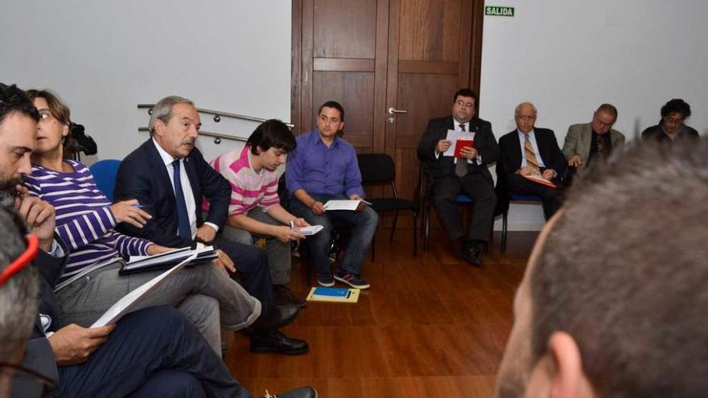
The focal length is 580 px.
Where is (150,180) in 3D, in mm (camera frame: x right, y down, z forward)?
(-958, -87, 2738)

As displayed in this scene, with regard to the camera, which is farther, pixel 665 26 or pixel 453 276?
pixel 665 26

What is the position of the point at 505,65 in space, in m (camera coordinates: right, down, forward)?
(1.46, -1.29, 5.59)

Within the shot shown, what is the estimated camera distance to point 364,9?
5.46 meters

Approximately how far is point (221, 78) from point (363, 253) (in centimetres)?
235

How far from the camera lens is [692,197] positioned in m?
0.48

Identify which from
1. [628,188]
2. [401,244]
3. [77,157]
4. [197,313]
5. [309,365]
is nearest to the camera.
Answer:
[628,188]

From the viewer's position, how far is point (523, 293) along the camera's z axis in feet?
2.10

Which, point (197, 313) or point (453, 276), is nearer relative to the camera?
point (197, 313)

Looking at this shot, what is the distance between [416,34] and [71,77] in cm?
318

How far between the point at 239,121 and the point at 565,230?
16.6 feet

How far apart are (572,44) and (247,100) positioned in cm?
318

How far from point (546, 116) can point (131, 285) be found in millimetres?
4645

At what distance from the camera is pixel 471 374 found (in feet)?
8.83

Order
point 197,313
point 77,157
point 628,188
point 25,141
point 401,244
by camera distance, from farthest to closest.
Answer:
point 401,244 → point 77,157 → point 197,313 → point 25,141 → point 628,188

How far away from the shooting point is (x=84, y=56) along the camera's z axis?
17.0ft

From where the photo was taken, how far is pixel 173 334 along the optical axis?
1.74m

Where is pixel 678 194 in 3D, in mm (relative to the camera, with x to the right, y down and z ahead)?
(274, -4, 490)

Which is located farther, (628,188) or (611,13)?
(611,13)

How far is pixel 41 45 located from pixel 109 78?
627mm

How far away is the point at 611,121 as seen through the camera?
17.5 feet

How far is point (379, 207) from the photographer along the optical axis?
4.59 metres

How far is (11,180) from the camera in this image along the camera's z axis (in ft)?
6.05
